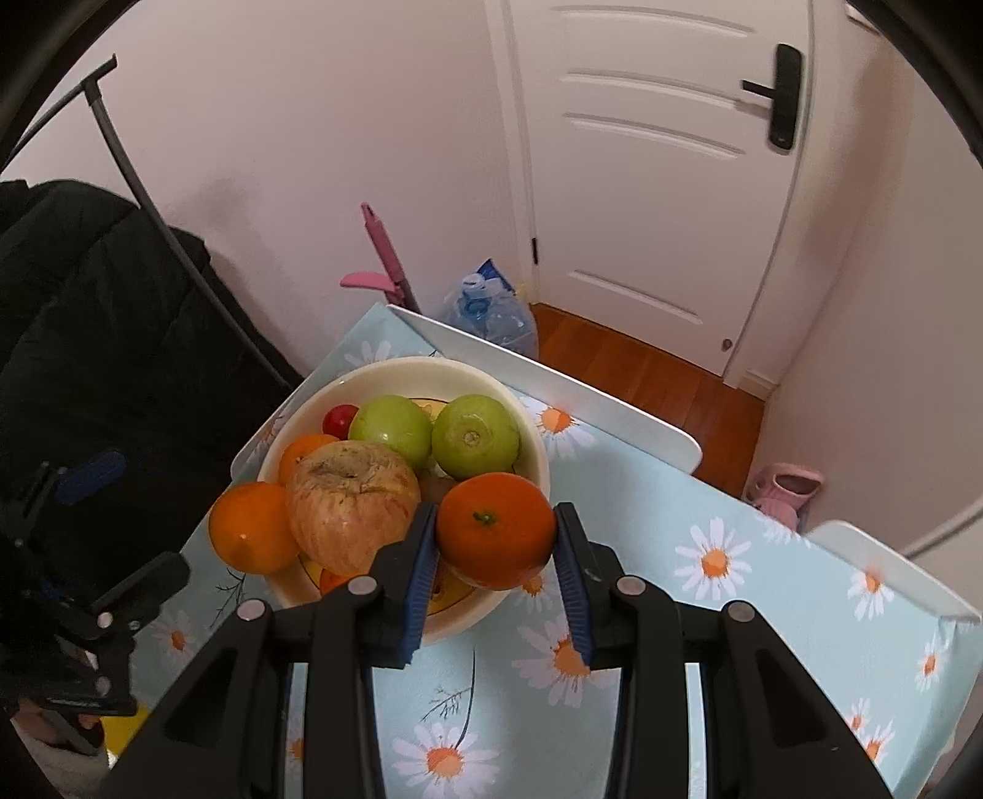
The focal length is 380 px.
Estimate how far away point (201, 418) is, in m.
0.389
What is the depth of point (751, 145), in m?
0.532
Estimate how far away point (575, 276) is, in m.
1.224
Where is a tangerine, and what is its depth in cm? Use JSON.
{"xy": [495, 535], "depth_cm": 9.7}
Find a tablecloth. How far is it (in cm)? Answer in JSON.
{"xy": [738, 584], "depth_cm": 18.1}
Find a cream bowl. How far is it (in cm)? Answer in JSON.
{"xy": [394, 372], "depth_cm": 27.4}
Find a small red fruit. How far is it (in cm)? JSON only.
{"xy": [340, 420], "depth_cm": 25.0}
